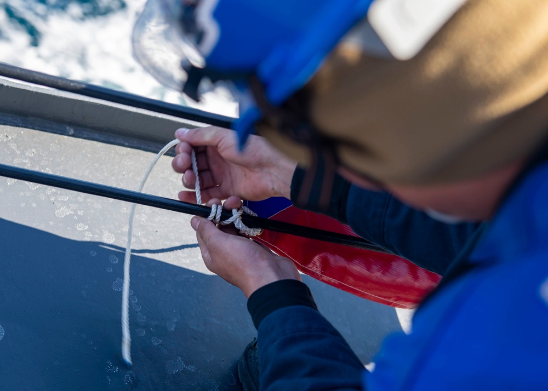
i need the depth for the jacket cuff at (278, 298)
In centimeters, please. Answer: Somewhere near 87.9 centimeters.
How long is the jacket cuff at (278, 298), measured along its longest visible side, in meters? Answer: I make the jacket cuff at (278, 298) about 0.082 meters.
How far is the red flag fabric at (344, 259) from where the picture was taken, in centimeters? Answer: The camera is 109.3 centimeters from the red flag fabric at (344, 259).
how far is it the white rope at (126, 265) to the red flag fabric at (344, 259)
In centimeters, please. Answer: It's about 33.1 centimeters.
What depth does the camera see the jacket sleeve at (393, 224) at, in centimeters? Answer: It's roughly 95.7 centimeters from the lens.
